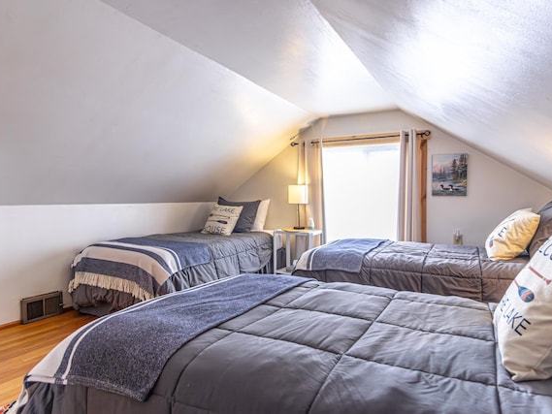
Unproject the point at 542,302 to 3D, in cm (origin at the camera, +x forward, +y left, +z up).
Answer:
(98, -74, -27)

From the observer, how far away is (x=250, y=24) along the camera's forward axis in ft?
6.88

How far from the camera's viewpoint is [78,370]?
1.17 meters

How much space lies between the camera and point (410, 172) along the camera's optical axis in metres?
4.19

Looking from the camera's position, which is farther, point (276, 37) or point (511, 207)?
point (511, 207)

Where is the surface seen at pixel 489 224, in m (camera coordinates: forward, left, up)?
(3.93, -2.36, -0.19)

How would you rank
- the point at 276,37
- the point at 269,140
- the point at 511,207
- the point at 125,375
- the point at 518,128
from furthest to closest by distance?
the point at 269,140, the point at 511,207, the point at 276,37, the point at 518,128, the point at 125,375

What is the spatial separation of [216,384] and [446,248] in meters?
2.76

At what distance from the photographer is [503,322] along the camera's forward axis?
1.11 metres

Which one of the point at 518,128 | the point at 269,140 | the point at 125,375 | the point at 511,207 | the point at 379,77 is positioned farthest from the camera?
the point at 269,140

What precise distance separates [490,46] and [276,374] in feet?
3.80

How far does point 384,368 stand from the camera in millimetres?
977

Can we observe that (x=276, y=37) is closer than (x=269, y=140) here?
Yes

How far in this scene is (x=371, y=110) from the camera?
437 centimetres

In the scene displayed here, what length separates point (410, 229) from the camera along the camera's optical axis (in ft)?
13.8

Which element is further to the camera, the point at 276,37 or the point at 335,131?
the point at 335,131

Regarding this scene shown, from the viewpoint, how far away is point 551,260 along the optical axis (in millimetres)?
1082

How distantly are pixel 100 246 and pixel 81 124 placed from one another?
117 centimetres

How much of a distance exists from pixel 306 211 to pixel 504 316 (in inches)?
149

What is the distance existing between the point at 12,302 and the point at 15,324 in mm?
194

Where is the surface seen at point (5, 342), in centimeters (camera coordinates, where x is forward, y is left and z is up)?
(275, 205, -103)

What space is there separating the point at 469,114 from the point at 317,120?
8.76 feet

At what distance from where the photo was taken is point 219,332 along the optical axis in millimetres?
1238
